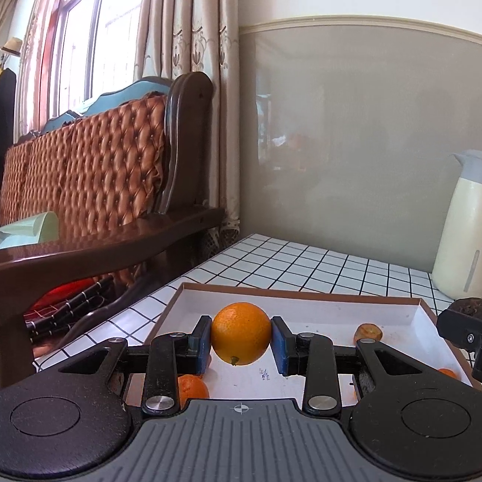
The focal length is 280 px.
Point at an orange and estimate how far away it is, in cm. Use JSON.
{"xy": [241, 333], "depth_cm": 12.9}
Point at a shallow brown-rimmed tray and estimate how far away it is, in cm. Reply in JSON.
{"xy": [427, 312], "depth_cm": 29.3}
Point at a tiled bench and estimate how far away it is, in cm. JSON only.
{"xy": [316, 267], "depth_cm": 50.6}
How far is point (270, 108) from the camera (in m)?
0.59
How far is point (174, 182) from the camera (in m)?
0.56
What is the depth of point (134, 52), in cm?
61.9
